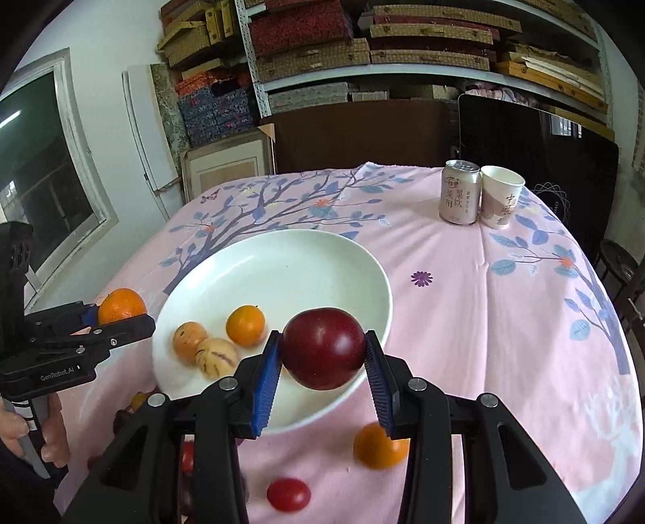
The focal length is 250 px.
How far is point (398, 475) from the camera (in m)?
0.128
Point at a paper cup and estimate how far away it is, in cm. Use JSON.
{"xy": [502, 184], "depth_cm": 26.1}
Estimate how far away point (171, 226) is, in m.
0.502
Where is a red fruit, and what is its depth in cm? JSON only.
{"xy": [323, 341], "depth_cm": 9.8}
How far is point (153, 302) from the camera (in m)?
0.314
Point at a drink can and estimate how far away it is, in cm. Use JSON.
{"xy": [460, 175], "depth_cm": 29.3}
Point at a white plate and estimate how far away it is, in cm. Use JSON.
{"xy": [290, 271], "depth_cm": 30.4}
